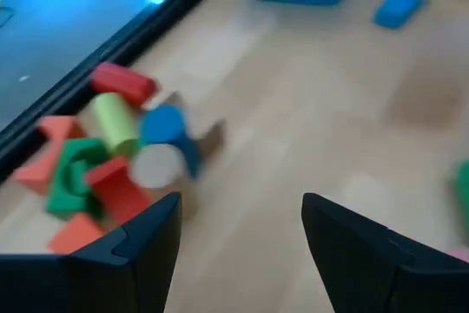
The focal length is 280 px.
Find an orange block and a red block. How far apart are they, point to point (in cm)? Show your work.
Orange block: pixel (60, 127), depth ≈ 22.7 cm
Red block: pixel (117, 79), depth ≈ 25.5 cm
Gap across the image ≈ 6.0 cm
Depth gap = 25.5 - 22.7 = 2.8 cm
Total distance = sqrt(gap across the image^2 + depth gap^2) = sqrt(6.0^2 + 2.8^2) = 6.6 cm
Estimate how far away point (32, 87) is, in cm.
164.8
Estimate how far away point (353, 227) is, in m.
0.075
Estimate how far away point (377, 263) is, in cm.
6.4
